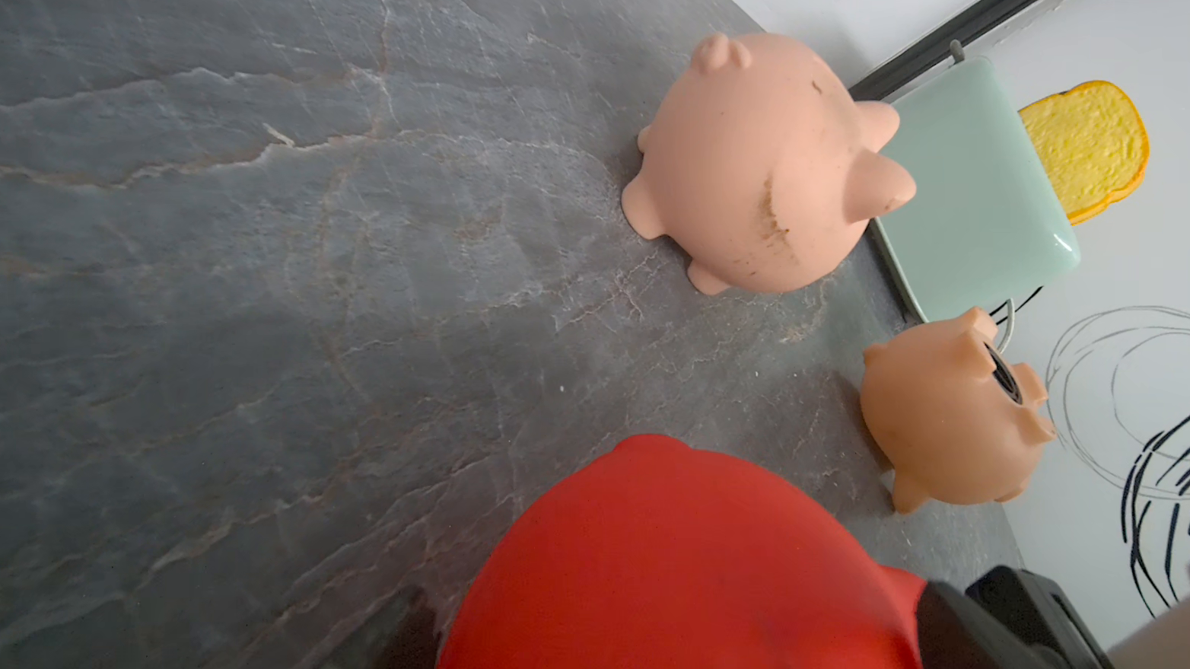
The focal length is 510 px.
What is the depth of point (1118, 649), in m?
0.154
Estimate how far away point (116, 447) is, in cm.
9.8
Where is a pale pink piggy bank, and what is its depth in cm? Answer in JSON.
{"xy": [765, 179], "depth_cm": 20.8}
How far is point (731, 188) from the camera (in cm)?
21.2
